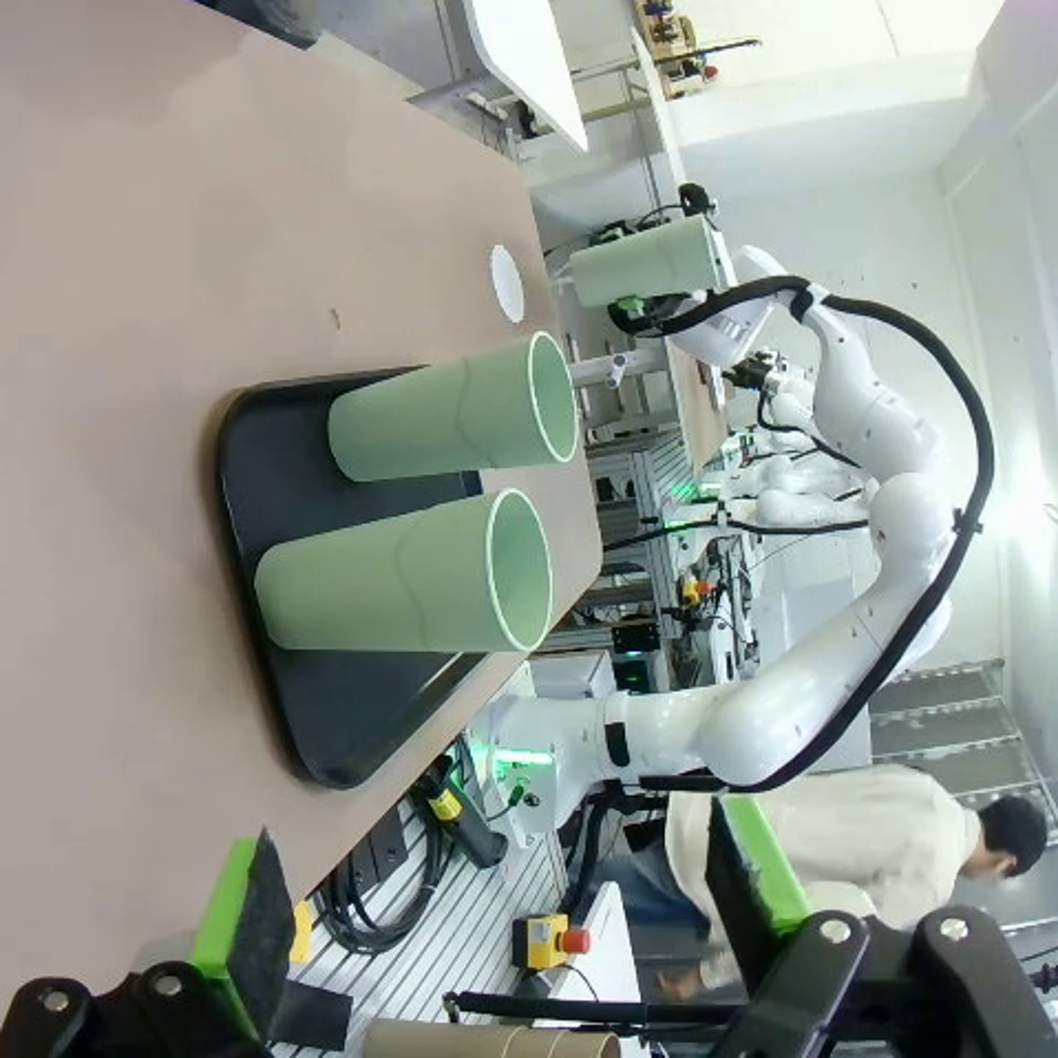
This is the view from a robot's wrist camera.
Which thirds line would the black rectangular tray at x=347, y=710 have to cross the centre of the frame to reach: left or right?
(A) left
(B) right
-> (B)
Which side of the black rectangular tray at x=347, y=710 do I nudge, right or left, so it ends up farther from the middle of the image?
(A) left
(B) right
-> (B)
